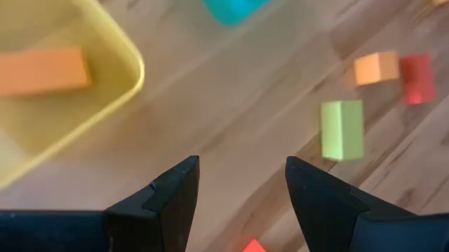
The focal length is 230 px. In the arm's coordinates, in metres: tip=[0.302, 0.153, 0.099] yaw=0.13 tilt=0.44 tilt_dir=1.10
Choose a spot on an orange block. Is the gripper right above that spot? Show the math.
Orange block: pixel (42, 70)
Where the gripper would land: (206, 148)
Gap right in the image ≈ -0.128 m
Gap up in the image ≈ 0.063 m
Image right, in the arm's axes = (cos(yaw), sin(yaw)) = (cos(0.13), sin(0.13)) = (0.992, 0.130)
Image up, in the arm's axes = (-sin(yaw), cos(yaw)) = (-0.130, 0.992)
Move = gap right · image right + gap up · image up = -0.128 · (0.992, 0.130) + 0.063 · (-0.130, 0.992) = (-0.135, 0.046) m
Goal = tip + move = (0.302, 0.153) + (-0.135, 0.046) = (0.167, 0.199) m
Length of the move = √((-0.135)² + 0.046²) = 0.143 m
Lined up (within 0.02 m)? 0.143 ≥ 0.02, so no
